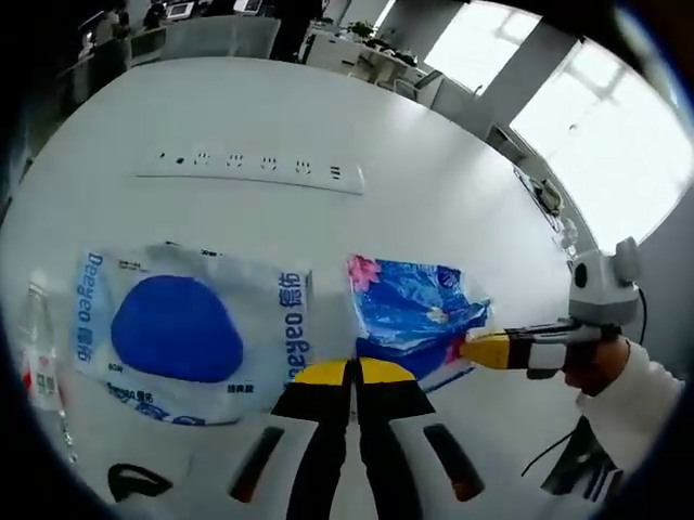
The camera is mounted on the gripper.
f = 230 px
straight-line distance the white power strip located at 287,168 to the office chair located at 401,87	261.6 cm.
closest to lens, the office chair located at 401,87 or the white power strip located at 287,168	The white power strip.
